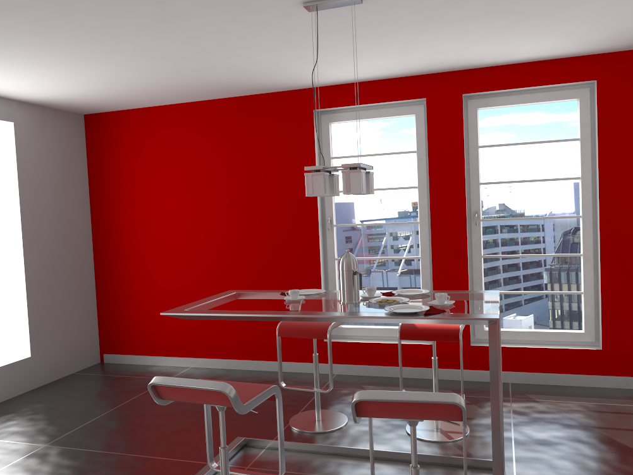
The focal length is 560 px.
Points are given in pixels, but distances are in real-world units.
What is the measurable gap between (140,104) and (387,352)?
10.9ft

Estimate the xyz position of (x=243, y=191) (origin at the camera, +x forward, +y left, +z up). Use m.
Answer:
(5.30, 0.69, 0.43)

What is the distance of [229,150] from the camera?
532 centimetres

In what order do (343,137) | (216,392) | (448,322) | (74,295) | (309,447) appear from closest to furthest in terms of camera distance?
1. (216,392)
2. (448,322)
3. (309,447)
4. (343,137)
5. (74,295)

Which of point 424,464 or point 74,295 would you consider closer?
point 424,464

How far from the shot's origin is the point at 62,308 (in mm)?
5459

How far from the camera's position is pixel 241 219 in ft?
17.5

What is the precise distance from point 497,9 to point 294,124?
228 cm

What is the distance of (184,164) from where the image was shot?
18.0 feet

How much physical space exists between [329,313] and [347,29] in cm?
180

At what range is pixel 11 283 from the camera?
16.7 feet

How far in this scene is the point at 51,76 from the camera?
4230 millimetres

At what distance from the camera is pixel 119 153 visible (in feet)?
18.7

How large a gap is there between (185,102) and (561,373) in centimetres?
414

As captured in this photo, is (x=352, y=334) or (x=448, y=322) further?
(x=352, y=334)

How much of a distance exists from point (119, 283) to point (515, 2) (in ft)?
14.8

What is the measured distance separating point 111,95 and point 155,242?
4.84ft

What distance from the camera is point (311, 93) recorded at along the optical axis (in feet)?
16.5

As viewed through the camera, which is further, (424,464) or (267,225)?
(267,225)

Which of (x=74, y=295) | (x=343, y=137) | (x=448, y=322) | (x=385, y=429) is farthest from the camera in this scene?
(x=74, y=295)

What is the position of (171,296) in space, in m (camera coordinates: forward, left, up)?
(5.62, 1.45, -0.59)

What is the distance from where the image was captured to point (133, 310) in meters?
5.77

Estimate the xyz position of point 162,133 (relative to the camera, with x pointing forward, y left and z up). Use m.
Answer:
(5.54, 1.52, 1.02)
